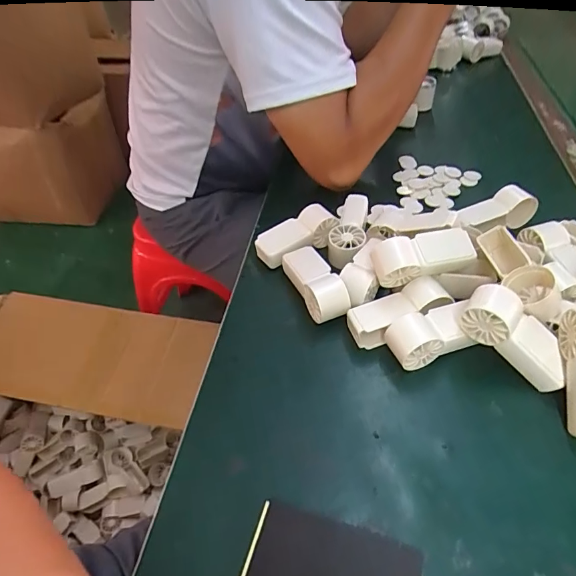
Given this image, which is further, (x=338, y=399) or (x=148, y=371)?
(x=148, y=371)

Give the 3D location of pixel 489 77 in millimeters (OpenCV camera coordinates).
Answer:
(432, -451, 920)

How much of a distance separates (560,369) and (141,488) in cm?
71.1

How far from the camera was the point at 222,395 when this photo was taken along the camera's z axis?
14.27 inches

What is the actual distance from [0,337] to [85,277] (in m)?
0.63

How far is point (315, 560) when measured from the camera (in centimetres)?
26.7

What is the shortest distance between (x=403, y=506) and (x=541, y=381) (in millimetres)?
154

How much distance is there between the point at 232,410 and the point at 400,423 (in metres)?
0.13

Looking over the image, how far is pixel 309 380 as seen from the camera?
0.37 meters

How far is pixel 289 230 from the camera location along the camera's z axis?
0.48 metres

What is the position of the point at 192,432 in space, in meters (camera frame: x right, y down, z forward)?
(-0.075, 0.113, 0.337)

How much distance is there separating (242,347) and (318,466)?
13.1 centimetres

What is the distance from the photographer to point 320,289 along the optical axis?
403 millimetres

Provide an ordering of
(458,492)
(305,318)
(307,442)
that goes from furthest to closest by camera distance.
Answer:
(305,318) → (307,442) → (458,492)

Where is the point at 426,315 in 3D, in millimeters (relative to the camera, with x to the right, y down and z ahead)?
(121, 24, 376)

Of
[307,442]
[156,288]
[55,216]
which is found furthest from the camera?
[55,216]

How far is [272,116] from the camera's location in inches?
20.10

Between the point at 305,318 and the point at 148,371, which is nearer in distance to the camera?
the point at 305,318

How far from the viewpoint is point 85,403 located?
706mm

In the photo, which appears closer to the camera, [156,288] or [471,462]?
[471,462]

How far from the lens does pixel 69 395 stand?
71.1 centimetres

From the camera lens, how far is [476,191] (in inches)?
22.36

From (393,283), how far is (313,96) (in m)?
0.26
